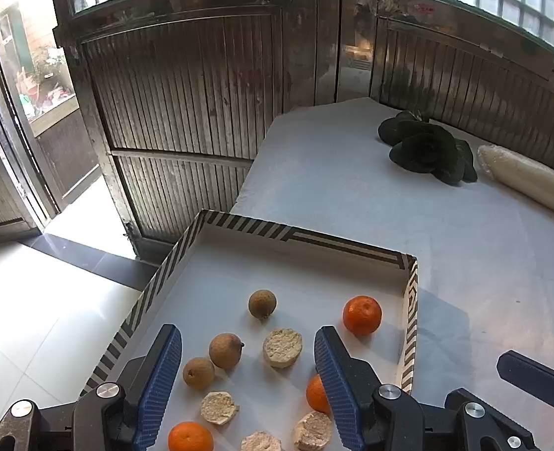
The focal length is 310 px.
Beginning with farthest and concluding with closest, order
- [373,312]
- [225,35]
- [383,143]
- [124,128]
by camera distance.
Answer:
[124,128], [225,35], [383,143], [373,312]

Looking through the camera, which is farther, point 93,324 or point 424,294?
point 93,324

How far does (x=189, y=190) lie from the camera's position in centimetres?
99.9

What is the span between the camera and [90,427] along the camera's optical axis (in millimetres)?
52

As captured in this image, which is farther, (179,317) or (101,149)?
(101,149)

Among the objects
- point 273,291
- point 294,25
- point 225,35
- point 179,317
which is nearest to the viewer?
point 179,317

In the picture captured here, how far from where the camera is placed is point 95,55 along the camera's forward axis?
0.70 meters

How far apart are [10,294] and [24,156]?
77.4cm

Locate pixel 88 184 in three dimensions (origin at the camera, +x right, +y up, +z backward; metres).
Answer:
(-1.284, 0.321, -1.811)

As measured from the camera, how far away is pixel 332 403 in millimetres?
88

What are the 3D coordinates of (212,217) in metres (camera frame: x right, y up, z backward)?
(-0.068, 0.009, -0.317)

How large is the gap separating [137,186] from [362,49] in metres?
0.89

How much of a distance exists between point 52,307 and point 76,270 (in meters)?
0.23

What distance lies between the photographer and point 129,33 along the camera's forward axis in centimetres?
64.3

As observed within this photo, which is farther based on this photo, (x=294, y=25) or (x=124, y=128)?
(x=124, y=128)

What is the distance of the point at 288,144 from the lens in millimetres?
501

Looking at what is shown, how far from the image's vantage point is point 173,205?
1075 mm

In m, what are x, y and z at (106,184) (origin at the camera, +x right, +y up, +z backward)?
(-0.677, 0.182, -1.089)

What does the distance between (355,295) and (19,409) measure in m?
0.28

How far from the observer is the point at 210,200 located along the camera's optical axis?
100.6 cm

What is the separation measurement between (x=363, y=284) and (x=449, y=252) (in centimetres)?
13.2

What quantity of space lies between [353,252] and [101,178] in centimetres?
209.5

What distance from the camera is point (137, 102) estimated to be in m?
0.81
